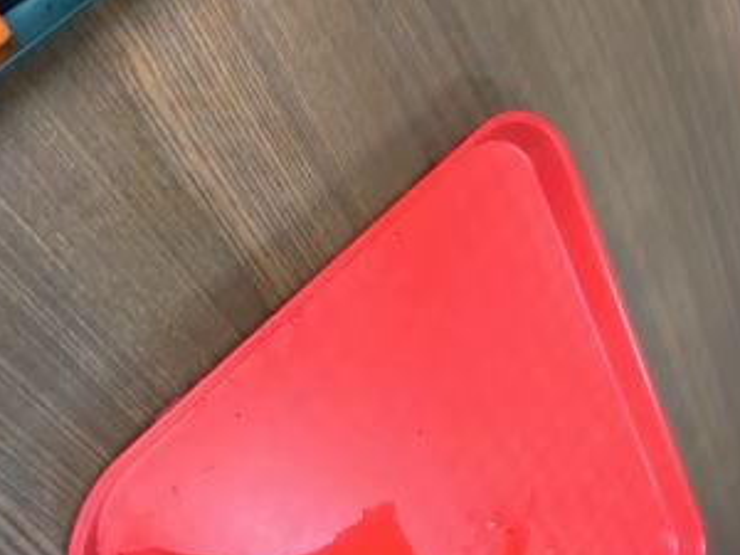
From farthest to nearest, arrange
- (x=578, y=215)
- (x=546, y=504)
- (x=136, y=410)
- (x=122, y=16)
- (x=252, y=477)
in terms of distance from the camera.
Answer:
1. (x=546, y=504)
2. (x=578, y=215)
3. (x=252, y=477)
4. (x=136, y=410)
5. (x=122, y=16)

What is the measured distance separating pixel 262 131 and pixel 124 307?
0.280ft

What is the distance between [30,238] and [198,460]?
10.9 cm

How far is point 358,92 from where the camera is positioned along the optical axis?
338 millimetres

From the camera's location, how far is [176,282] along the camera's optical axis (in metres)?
0.301

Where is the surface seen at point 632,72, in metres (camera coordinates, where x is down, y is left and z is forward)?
(-0.118, -0.151, 0.454)

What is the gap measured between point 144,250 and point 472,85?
0.177m

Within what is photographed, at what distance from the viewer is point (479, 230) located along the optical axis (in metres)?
0.394

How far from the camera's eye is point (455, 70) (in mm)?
370

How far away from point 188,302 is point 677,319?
0.349m

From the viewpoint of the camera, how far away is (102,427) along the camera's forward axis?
11.54 inches

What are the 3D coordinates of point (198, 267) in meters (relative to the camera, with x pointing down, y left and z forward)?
(-0.004, 0.065, 0.306)

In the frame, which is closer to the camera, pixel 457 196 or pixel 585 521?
pixel 457 196

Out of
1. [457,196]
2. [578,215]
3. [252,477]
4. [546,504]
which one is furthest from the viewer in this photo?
[546,504]

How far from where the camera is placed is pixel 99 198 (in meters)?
0.278

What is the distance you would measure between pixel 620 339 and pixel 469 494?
0.129 m

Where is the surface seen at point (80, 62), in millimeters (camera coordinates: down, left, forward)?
(-72, 97, 265)

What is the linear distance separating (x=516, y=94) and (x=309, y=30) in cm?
12.6

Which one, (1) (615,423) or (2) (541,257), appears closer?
(2) (541,257)

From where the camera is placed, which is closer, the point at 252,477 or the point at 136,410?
the point at 136,410

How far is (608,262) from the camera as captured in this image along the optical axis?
44.2cm

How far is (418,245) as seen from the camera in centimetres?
37.1

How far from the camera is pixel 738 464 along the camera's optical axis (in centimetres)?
61.5
